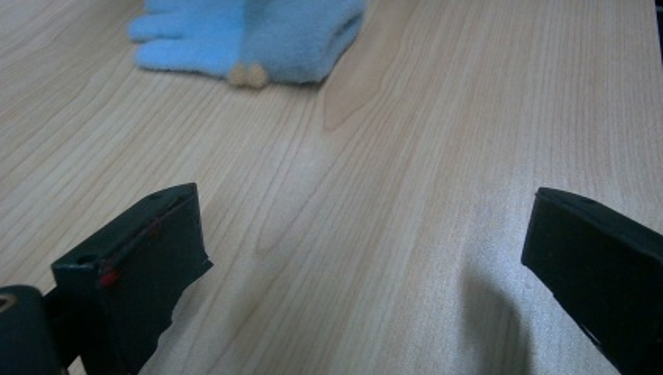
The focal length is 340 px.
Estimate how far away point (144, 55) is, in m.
0.17
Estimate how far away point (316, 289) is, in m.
0.11
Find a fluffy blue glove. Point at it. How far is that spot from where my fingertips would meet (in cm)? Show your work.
Where the fingertips would meet: pixel (360, 210), depth ≈ 11.4 cm
Fluffy blue glove: pixel (252, 42), depth ≈ 15.7 cm
Ahead = object depth - fingertip depth = 15.7 - 11.4 = 4.3 cm
Right of the fingertips ≈ -4.6 cm
Down from the fingertips ≈ -7.5 cm
Total distance = √(ahead² + right² + down²) = √(4.3² + (-4.6)² + (-7.5)²) = 9.8 cm
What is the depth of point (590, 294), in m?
0.07
